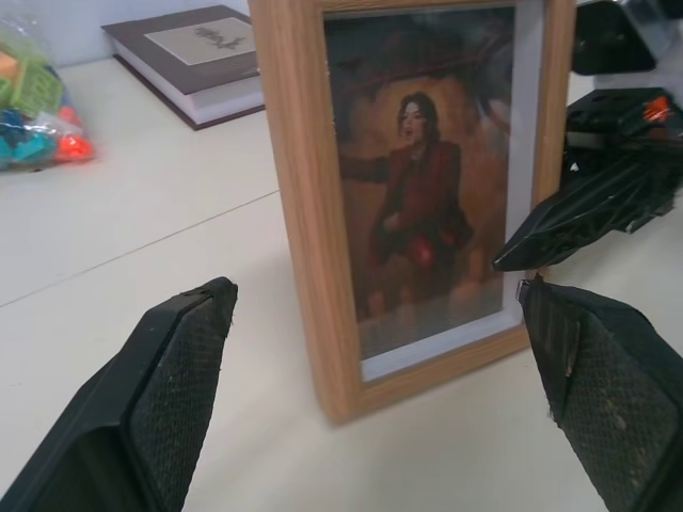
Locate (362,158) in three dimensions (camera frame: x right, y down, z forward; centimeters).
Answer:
(0.7, -3.5, 14.8)

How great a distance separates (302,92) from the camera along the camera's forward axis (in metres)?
0.123

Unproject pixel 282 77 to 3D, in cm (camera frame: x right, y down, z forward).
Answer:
(-1.7, -5.3, 12.2)

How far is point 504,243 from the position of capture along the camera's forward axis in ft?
0.606

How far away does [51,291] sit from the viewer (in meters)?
0.265

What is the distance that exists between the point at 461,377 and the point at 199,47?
490mm

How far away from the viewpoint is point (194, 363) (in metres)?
0.078

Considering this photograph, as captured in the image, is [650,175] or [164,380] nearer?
[164,380]

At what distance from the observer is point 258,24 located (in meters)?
0.123

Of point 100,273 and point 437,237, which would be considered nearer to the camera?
point 437,237

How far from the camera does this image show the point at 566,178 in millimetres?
194

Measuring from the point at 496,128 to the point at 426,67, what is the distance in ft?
0.133

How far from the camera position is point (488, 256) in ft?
0.608

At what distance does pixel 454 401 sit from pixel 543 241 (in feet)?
0.291

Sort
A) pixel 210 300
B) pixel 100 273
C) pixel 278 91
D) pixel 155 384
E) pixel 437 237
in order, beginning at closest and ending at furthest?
1. pixel 155 384
2. pixel 210 300
3. pixel 278 91
4. pixel 437 237
5. pixel 100 273

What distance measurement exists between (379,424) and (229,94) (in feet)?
1.209

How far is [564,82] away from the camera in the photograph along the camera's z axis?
0.525ft

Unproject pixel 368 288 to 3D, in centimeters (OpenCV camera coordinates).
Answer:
(1.1, 1.2, 17.0)

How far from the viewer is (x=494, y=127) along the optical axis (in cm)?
16.4

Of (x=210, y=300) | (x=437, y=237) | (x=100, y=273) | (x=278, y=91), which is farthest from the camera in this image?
(x=100, y=273)

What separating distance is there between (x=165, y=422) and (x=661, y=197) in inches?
8.16

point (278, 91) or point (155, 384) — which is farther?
point (278, 91)
